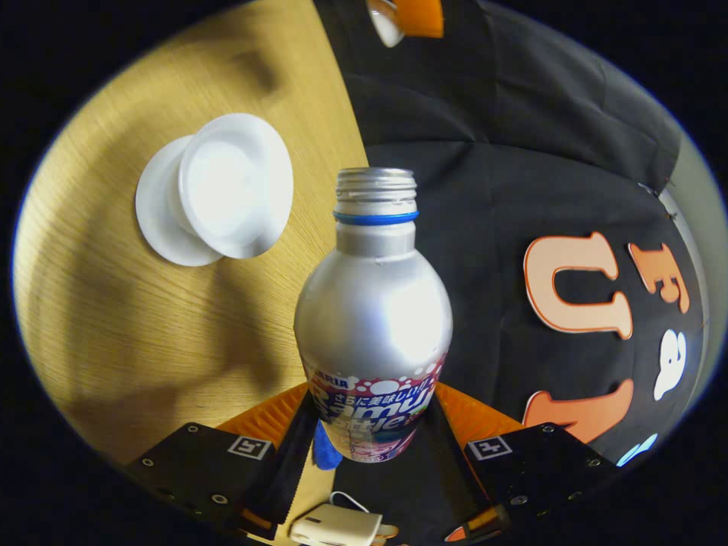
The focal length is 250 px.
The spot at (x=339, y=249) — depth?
8.0 centimeters
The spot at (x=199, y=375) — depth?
12.3 centimeters
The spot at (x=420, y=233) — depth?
48.0 centimeters
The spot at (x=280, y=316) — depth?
22.3 centimeters
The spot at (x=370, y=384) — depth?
7.2 centimeters
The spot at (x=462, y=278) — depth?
41.4 centimeters
